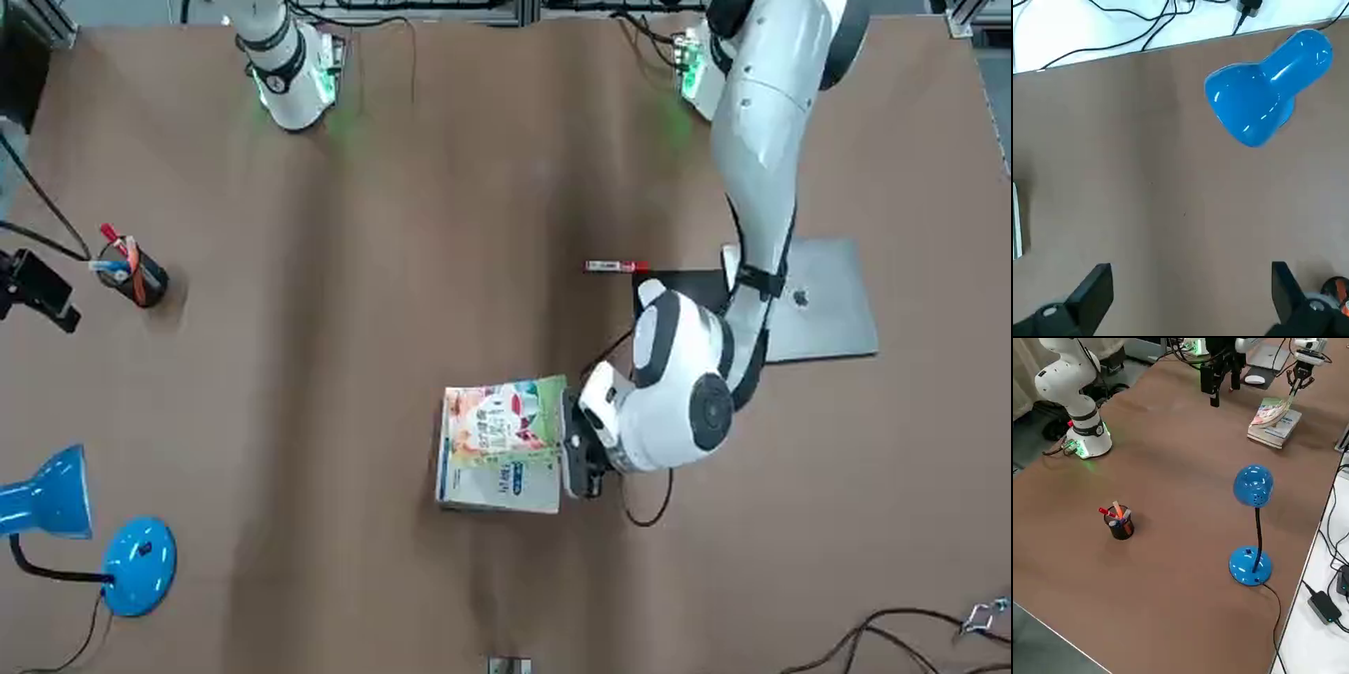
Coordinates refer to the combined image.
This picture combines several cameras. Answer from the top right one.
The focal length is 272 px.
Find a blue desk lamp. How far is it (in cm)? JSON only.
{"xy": [1268, 84], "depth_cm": 29.2}
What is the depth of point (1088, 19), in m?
0.63
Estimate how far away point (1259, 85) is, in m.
0.29
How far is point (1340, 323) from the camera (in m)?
0.09
